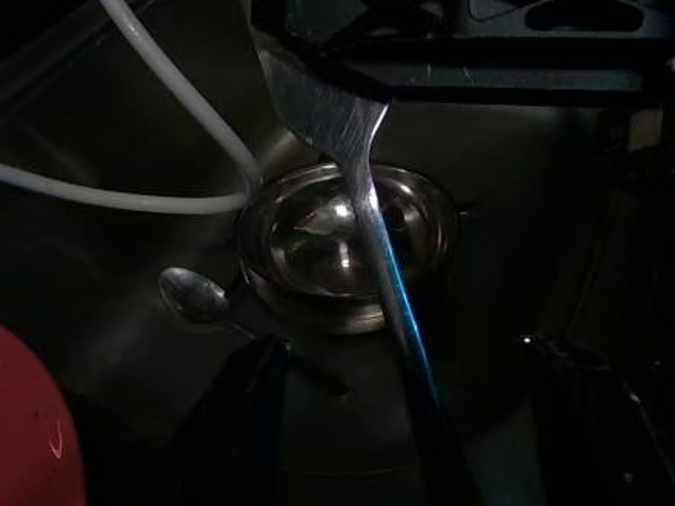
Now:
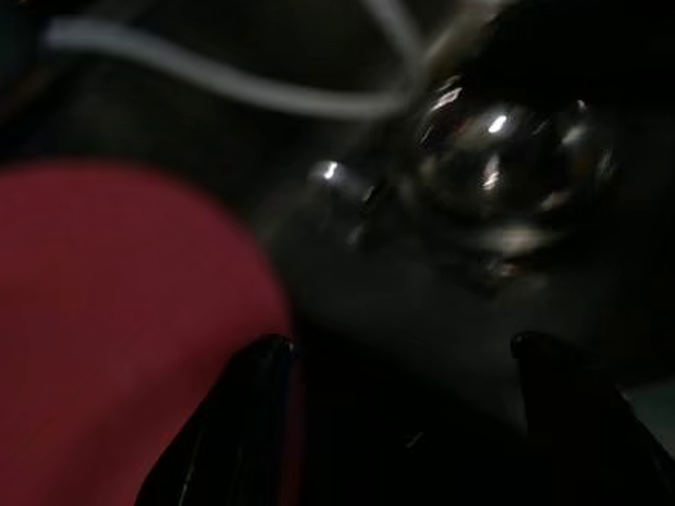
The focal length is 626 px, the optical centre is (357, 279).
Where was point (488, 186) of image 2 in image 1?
[341, 273]
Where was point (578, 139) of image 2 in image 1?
[415, 214]
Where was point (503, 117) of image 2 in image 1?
[344, 203]
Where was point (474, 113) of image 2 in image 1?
[323, 197]
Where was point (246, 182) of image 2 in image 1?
[97, 287]
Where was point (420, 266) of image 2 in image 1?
hidden
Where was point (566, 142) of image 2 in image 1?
[406, 221]
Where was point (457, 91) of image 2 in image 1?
[301, 182]
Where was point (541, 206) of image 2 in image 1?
hidden
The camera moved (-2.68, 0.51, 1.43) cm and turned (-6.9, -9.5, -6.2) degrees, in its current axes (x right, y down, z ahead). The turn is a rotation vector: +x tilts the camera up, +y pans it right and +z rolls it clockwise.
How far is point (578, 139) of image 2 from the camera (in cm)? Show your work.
In image 1: (415, 214)
Lens distortion: small
Corrected for the turn = (415, 214) rotated by (6.9, 9.5, 6.2) degrees = (536, 146)
Shift in x = 536 - 578 = -42 px
Pixels from centre = 536 - 357 = 179 px
Depth = (focal length * move right - pixels from centre * move ahead) / shift = (626 * (-2.68) - 179 * 1.43) / (-42) = (-1677.68 - 255.97) / (-42) = -1933.65 / (-42) = 46.0 cm
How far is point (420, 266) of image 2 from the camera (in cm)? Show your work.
In image 1: hidden, so can't triangulate
Depth ~ 45.7 cm
